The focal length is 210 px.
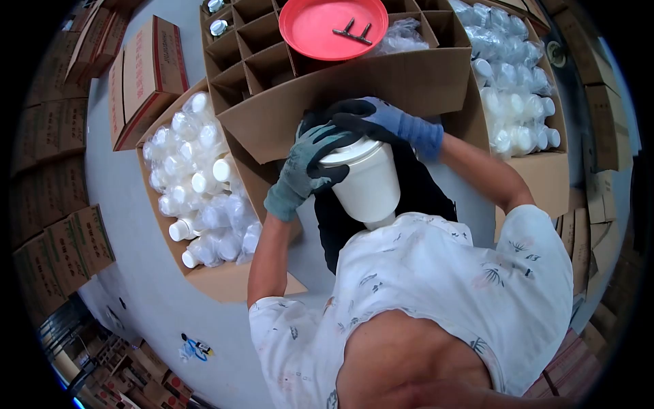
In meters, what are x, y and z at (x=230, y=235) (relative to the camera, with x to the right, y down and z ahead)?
(-0.368, 0.122, 0.728)

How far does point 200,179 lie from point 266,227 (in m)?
0.48

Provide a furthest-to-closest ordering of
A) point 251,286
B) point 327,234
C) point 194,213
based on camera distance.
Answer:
point 194,213 > point 327,234 > point 251,286

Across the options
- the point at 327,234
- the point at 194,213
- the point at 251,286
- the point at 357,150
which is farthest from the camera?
the point at 194,213

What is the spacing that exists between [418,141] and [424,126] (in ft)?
0.08

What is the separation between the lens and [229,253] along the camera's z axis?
72.4 cm

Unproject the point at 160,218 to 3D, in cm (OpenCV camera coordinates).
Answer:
(-75.1, 6.8, 71.9)

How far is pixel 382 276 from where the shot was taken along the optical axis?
0.25 m

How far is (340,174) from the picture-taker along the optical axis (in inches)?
10.32

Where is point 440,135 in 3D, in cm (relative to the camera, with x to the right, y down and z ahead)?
(15.3, -9.2, 24.3)

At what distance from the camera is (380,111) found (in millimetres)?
259

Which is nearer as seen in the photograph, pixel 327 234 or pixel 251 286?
pixel 251 286

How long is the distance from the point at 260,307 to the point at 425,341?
269 mm

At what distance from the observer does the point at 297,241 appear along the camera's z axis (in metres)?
0.93

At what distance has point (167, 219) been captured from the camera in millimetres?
730

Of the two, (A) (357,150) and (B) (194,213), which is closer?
(A) (357,150)

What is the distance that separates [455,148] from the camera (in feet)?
0.81

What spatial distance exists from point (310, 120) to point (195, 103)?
53.3 cm

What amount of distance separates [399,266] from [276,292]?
0.22 m

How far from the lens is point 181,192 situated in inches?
26.38

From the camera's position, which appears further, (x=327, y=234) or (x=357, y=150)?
(x=327, y=234)

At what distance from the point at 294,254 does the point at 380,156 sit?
2.486 feet

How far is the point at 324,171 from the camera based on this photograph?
27.5 centimetres
